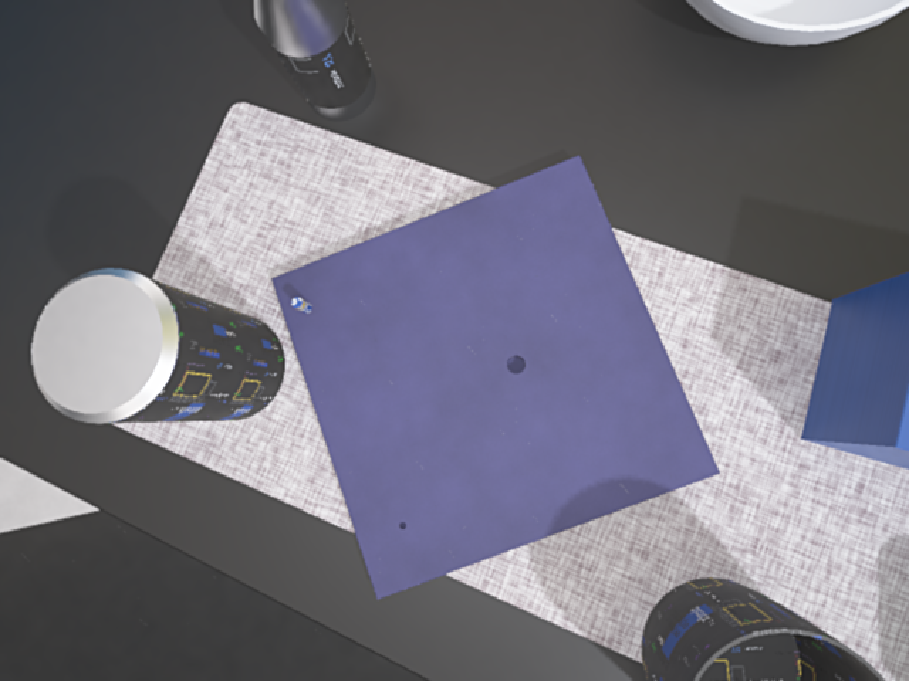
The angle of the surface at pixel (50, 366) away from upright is 90 deg.
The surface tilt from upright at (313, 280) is 90 deg.
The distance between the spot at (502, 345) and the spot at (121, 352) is 190 mm.
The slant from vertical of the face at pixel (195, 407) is 0 deg.
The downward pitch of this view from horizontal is 81 deg.
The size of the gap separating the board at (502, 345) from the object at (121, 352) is 9 mm.
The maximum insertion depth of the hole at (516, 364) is 9 mm.
